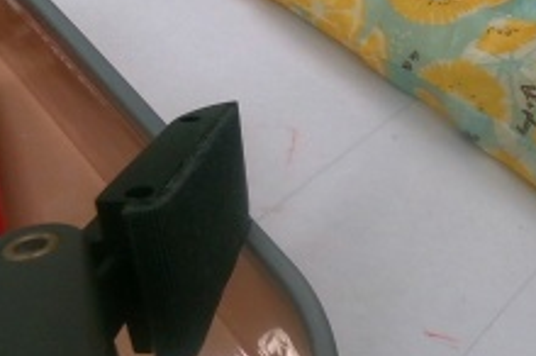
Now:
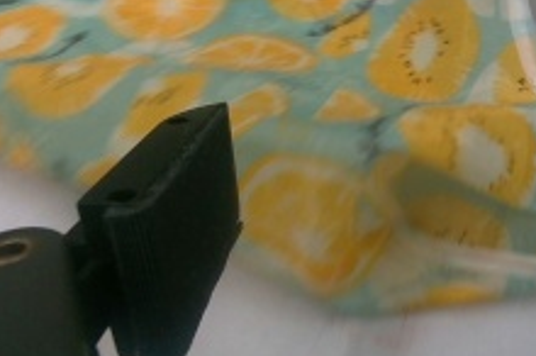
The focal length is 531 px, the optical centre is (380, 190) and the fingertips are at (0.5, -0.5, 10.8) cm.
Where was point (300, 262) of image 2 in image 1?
out of view
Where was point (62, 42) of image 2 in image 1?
out of view
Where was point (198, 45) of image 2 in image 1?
[506, 13]
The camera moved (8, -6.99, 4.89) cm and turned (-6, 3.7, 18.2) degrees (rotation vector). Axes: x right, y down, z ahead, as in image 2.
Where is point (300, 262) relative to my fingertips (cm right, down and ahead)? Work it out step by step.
Same point in image 1: out of view, so can't triangulate
Depth ≈ 17.3 cm
Right of the camera = (x - centre x) · depth / focal length = (300 - 380) · 17.3 / 531 = -2.6 cm
Down from the camera = (y - centre y) · depth / focal length = (262 - 190) · 17.3 / 531 = 2.3 cm
From the fingertips = (right, down, depth) - fingertips = (-2.6, 2.3, 17.3) - (0.5, -0.5, 10.8) = (-3.1, 2.8, 6.5) cm
Would the fingertips close on that exact spot? no
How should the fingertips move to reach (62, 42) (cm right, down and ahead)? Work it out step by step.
Same point in image 1: out of view, so can't triangulate
Depth ≈ 21.2 cm
Right of the camera = (x - centre x) · depth / focal length = (62 - 380) · 21.2 / 531 = -12.7 cm
Down from the camera = (y - centre y) · depth / focal length = (42 - 190) · 21.2 / 531 = -5.9 cm
From the fingertips = (right, down, depth) - fingertips = (-12.7, -5.9, 21.2) - (0.5, -0.5, 10.8) = (-13.2, -5.4, 10.4) cm
Would the fingertips close on that exact spot? no
